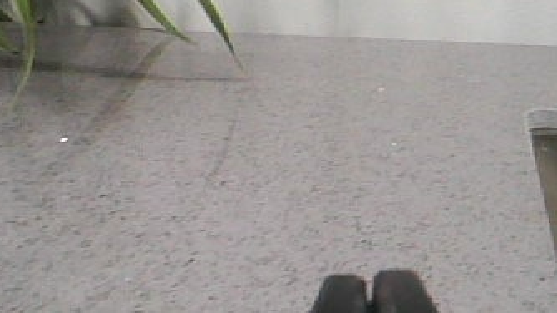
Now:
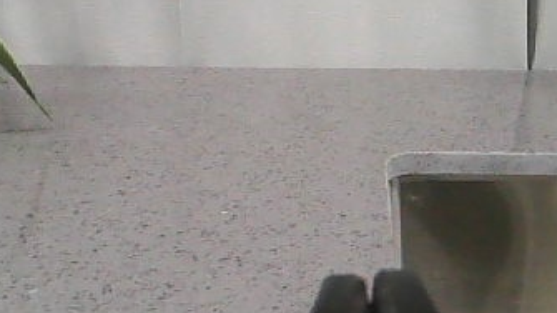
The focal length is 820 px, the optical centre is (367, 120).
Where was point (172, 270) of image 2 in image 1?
[360, 180]
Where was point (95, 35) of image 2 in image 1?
[266, 8]
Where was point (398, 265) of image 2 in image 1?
[542, 187]
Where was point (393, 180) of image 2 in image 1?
[530, 131]
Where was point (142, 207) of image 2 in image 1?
[327, 137]
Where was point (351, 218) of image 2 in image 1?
[500, 153]
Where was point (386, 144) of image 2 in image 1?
[523, 101]
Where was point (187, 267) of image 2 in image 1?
[371, 178]
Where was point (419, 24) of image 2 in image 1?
[550, 4]
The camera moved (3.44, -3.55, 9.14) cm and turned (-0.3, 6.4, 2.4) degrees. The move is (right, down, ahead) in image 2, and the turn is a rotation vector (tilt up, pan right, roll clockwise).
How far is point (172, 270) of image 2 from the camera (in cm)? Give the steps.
Match in image 1: (360, 180)
Lens distortion: small
Without the rotation = (360, 180) rotated by (0.3, -6.4, -2.4) degrees = (270, 178)
Shift in x = 270 - 172 = 98 px
Pixels from centre = 270 - 367 = -97 px
Depth = (focal length * move right - pixels from centre * move ahead) / shift = (820 * 3.44 - (-97) * 9.14) / 98 = (2820.8 - (-886.58)) / 98 = 3707.38 / 98 = 37.8 cm
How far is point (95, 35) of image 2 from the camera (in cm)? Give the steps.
Match in image 1: (266, 8)
Lens distortion: small
Without the rotation = (266, 8) rotated by (0.3, -6.4, -2.4) degrees = (166, 8)
Shift in x = 166 - 95 = 71 px
Pixels from centre = 166 - 367 = -201 px
Depth = (focal length * move right - pixels from centre * move ahead) / shift = (820 * 3.44 - (-201) * 9.14) / 71 = (2820.8 - (-1837.14)) / 71 = 4657.94 / 71 = 65.6 cm
